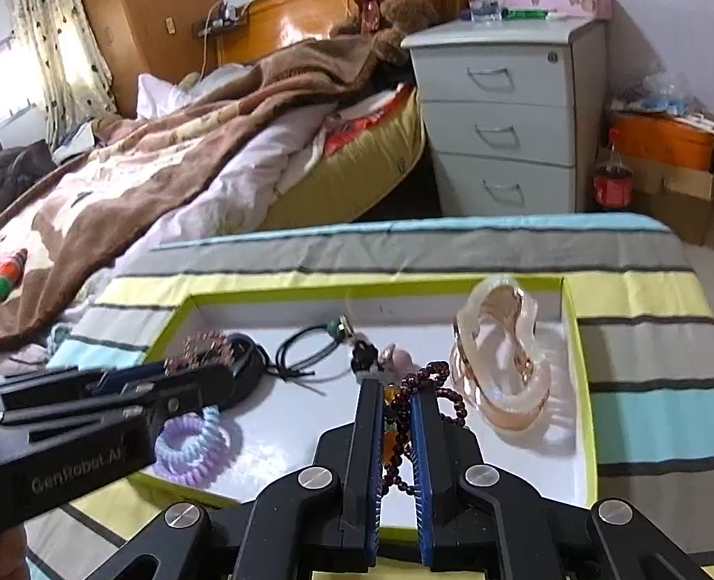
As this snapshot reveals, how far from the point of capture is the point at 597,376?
0.213m

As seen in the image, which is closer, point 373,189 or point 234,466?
point 234,466

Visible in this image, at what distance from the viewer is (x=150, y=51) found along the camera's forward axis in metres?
1.755

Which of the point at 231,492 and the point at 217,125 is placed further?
the point at 217,125

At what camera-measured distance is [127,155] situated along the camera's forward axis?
132.5cm

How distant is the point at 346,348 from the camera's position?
0.281 metres

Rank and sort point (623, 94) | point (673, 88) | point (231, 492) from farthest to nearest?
point (623, 94)
point (673, 88)
point (231, 492)

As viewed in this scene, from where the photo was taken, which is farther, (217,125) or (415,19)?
(217,125)

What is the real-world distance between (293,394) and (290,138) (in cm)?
72.6

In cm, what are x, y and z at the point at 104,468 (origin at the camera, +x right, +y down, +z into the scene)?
(-7.6, 5.2, 10.3)

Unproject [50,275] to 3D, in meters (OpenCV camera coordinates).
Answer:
(-0.567, -0.024, 0.644)

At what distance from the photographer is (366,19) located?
104.6 cm

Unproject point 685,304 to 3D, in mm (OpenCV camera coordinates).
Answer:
(218, 11, 225)

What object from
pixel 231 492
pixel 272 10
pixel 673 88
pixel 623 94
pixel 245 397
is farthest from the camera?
pixel 272 10

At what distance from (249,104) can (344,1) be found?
727mm

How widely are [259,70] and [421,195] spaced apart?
0.655 metres

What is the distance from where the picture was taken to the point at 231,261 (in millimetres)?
415

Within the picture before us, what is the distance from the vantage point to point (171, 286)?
1.353 feet

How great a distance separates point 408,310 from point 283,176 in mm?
648

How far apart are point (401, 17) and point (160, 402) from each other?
113.9 centimetres

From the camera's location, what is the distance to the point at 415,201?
122.0 centimetres

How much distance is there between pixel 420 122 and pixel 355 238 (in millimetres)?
762

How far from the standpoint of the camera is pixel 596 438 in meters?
0.186
